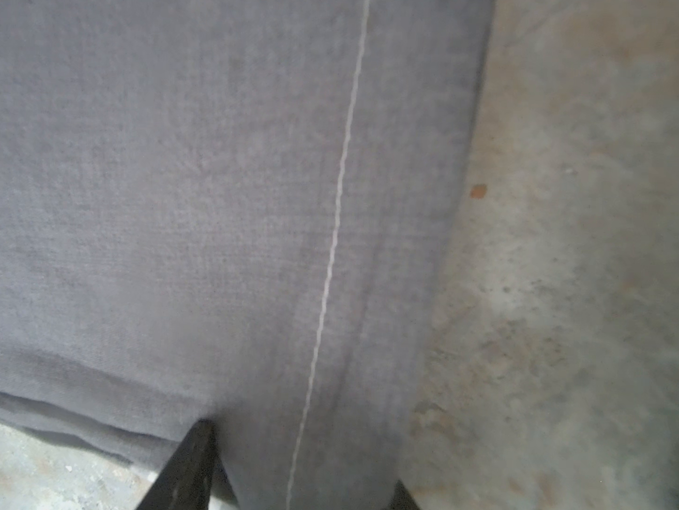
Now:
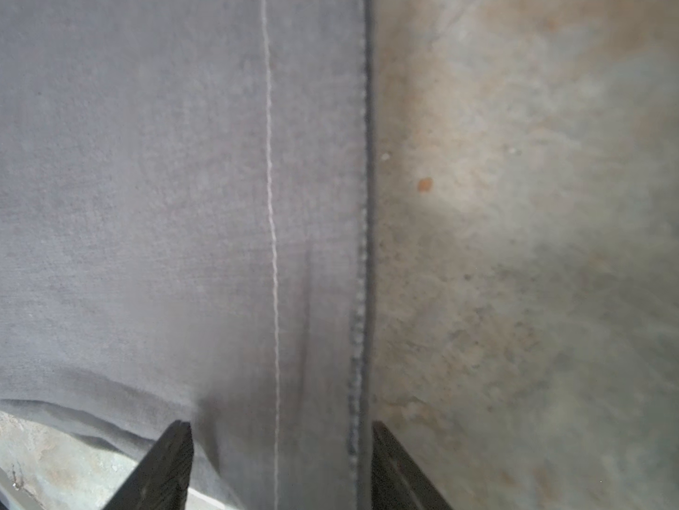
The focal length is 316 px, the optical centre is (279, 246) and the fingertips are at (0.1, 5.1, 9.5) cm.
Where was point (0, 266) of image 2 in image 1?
out of view
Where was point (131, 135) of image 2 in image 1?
[163, 77]
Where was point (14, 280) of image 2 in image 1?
out of view
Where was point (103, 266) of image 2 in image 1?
[96, 231]
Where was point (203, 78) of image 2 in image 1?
[279, 25]
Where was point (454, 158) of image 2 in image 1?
[512, 169]
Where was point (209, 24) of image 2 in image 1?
out of view
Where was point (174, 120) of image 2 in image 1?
[229, 69]
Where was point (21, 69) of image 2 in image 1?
out of view
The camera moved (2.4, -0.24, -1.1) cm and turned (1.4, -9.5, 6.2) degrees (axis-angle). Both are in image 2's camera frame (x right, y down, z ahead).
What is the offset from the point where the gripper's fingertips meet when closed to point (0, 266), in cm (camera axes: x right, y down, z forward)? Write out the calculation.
Match in image 1: out of view, so can't triangulate
Depth by eye ≈ 13.9 cm
Right of the camera = (x − centre x) × depth / focal length = (0 − 279) × 13.9 / 316 = -12.3 cm
Down from the camera = (y − centre y) × depth / focal length = (266 − 246) × 13.9 / 316 = 0.9 cm
From the fingertips = (right, down, depth) − fingertips = (-12.3, 0.9, 13.9) − (0.1, 5.1, 9.5) = (-12.4, -4.2, 4.4) cm
Between the fingers? no
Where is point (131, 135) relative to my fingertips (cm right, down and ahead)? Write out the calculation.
Match in image 1: (163, 77)
Lens distortion: small
With the camera's turn undone = (163, 77) rotated by (-1.4, 9.5, -6.2) degrees = (205, 105)
Shift in x = 205 − 131 = 74 px
Pixels from centre = 205 − 279 = -74 px
Depth = (focal length × move right − pixels from centre × move ahead) / shift = (316 × 2.4 − (-74) × (-1.1)) / 74 = (758.4 − 81.4) / 74 = 677 / 74 = 9.1 cm
Right of the camera ≈ -4.3 cm
Down from the camera ≈ -3.0 cm
From the fingertips = (right, down, depth) − fingertips = (-4.3, -3.0, 9.1) − (0.1, 5.1, 9.5) = (-4.4, -8.1, -0.4) cm
Between the fingers? no
